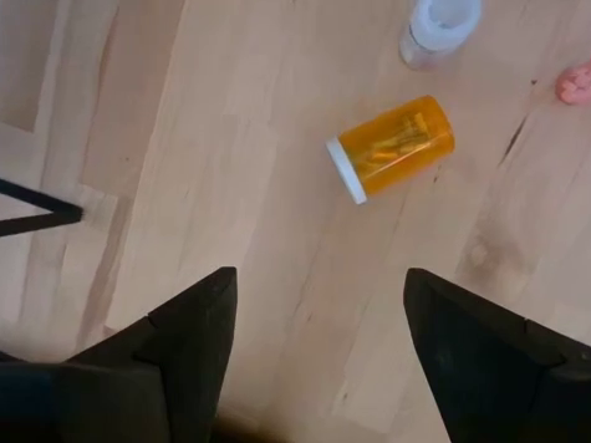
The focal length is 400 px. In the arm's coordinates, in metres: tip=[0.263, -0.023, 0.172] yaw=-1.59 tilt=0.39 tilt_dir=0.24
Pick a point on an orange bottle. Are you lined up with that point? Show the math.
Orange bottle: pixel (393, 148)
Going straight down, the gripper lands at: (323, 257)
Gap right in the image ≈ 0.041 m
Gap up in the image ≈ 0.067 m
Image right, in the arm's axes = (cos(yaw), sin(yaw)) = (cos(-1.59), sin(-1.59)) = (-0.019, -1.000)
Image up, in the arm's axes = (-sin(yaw), cos(yaw)) = (1.000, -0.019)
Move = gap right × image right + gap up × image up = 0.041 × (-0.019, -1.000) + 0.067 × (1.000, -0.019) = (0.066, -0.042) m
Target = tip + move = (0.263, -0.023) + (0.066, -0.042) = (0.329, -0.065) m
Length of the move = √(0.066² + (-0.042)²) = 0.078 m
Lined up (within 0.02 m)? 0.078 ≥ 0.02, so no
